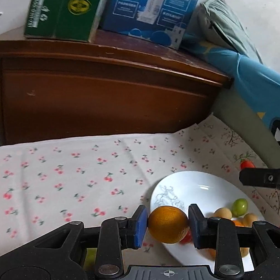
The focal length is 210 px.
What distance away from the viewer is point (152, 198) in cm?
28.2

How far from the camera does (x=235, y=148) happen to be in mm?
376

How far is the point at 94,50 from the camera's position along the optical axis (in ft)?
1.007

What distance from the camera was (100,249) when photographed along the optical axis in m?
0.072

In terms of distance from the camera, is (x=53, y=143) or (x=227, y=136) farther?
(x=227, y=136)

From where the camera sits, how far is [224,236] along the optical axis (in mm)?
76

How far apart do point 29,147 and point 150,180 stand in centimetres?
21.1

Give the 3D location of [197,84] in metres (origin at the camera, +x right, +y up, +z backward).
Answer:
(0.120, 0.120, -0.418)

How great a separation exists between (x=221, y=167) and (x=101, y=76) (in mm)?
286

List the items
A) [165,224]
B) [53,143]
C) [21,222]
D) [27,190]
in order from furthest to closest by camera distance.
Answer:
[53,143], [27,190], [21,222], [165,224]

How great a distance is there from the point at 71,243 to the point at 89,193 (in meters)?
0.207

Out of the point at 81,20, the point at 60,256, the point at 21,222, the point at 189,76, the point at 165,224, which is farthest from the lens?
the point at 189,76

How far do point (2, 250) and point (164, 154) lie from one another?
322 millimetres

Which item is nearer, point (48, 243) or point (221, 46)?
point (48, 243)

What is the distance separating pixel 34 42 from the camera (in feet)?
0.879

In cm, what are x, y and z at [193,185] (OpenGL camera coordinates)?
(9.2, -7.8, -33.8)

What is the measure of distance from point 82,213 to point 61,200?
0.034m

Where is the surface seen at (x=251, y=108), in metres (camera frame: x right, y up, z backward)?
(0.218, 0.066, -0.365)

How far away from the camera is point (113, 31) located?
1.796 ft

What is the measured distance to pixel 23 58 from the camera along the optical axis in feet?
0.945

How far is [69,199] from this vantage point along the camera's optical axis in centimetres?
25.9

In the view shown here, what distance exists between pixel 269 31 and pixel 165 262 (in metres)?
1.057

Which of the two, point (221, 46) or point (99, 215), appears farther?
point (221, 46)
